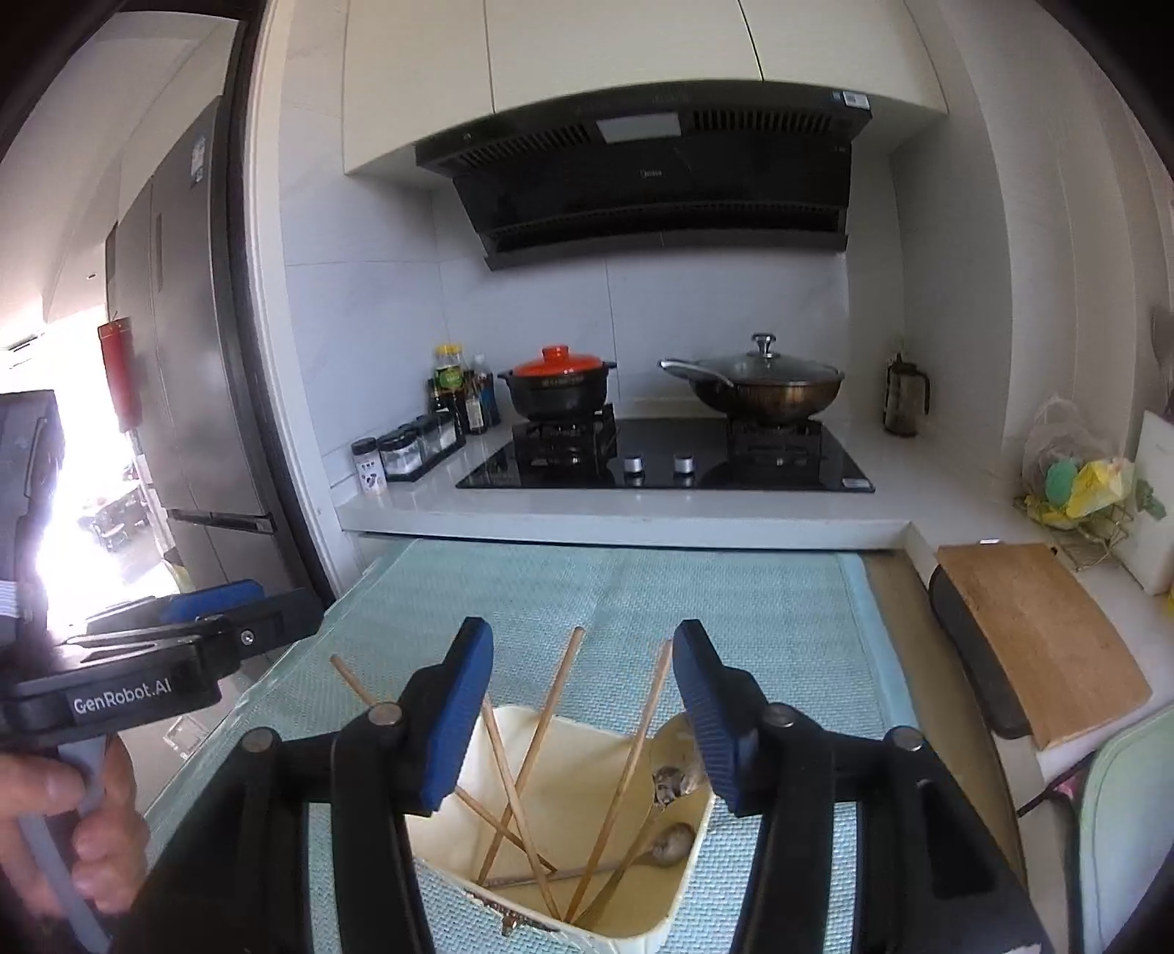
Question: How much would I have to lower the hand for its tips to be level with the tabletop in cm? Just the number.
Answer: 27.6

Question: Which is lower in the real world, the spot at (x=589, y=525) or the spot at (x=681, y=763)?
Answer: spot at (x=589, y=525)

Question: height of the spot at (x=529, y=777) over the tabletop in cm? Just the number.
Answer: 8.7

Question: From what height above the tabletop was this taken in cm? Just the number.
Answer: 36.6

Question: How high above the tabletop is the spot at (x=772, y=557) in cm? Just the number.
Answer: 0.0

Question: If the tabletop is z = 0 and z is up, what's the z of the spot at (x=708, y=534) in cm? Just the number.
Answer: 2.9

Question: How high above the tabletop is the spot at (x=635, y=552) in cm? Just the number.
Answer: 0.0

